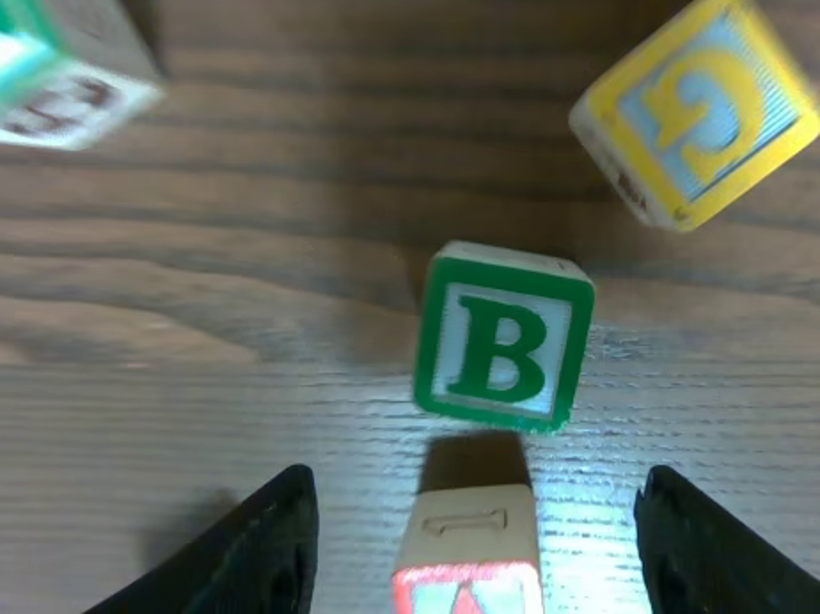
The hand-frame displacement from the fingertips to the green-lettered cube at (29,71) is 8.0 cm to the left, 6.3 cm up and 4.0 cm forward.
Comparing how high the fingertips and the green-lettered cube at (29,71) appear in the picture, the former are lower.
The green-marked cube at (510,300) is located 3.5 cm from the end effector's fingertips.
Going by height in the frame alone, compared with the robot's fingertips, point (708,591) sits lower.
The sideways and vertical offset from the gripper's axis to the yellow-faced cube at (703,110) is 4.0 cm to the right and 5.7 cm up.
